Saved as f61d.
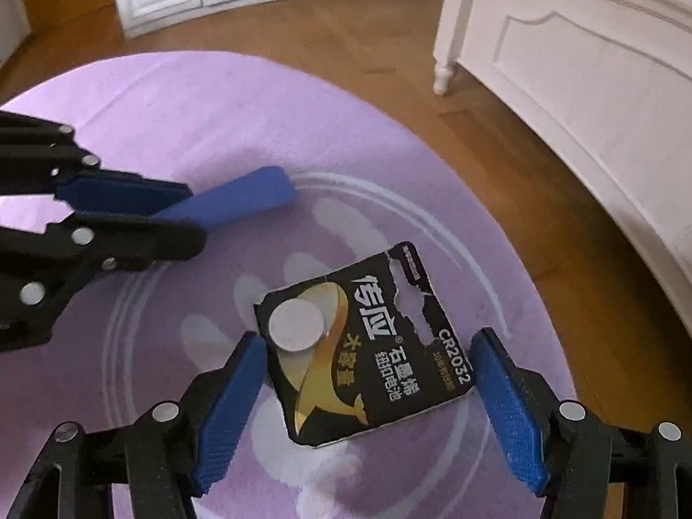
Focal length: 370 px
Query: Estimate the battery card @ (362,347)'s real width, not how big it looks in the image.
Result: around 2.5 in
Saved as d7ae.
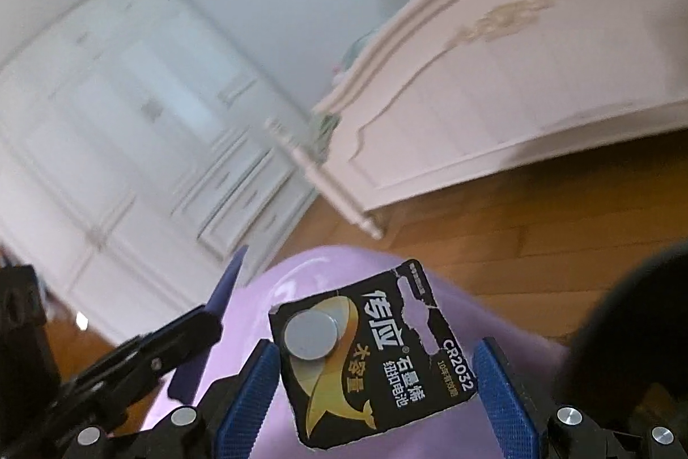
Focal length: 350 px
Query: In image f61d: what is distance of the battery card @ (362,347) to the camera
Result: around 4.7 in
